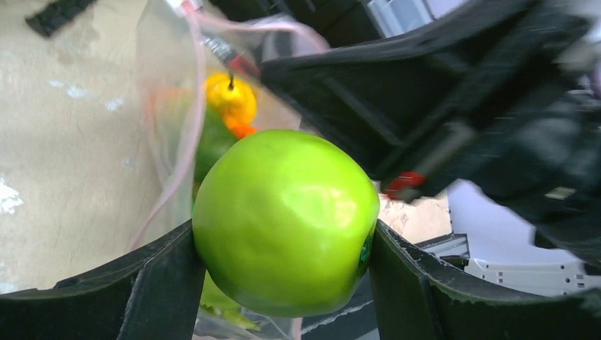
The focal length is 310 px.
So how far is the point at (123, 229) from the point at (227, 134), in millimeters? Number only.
183
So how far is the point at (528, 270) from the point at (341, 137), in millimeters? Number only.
493
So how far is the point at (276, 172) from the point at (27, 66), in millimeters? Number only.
353
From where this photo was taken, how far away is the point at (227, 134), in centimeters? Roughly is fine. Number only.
26
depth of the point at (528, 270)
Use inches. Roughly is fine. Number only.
19
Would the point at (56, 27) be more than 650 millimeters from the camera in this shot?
no
